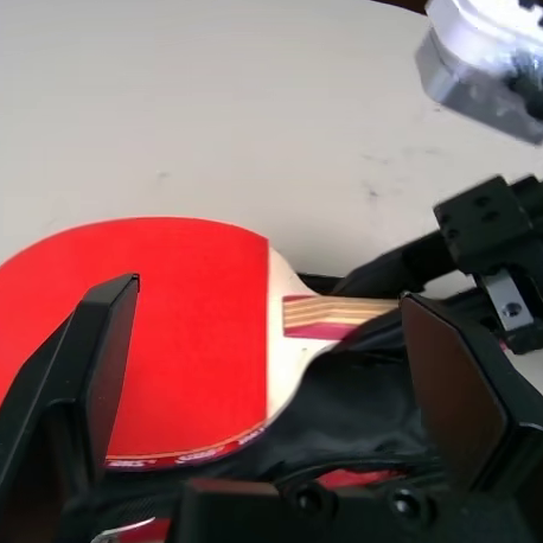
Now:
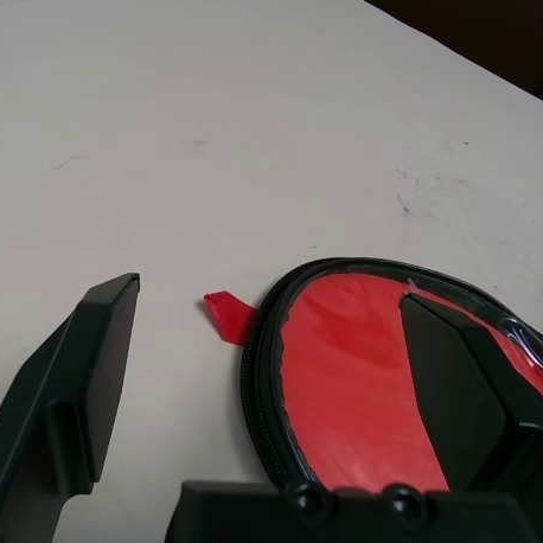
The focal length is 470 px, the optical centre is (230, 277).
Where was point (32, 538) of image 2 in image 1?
on the gripper
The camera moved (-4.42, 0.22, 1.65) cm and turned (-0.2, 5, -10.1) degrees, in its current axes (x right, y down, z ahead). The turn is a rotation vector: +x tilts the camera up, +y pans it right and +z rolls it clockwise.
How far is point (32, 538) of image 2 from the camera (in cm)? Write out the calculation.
In image 1: it moves with the camera, so can't triangulate
Estimated depth ≈ 7.3 cm
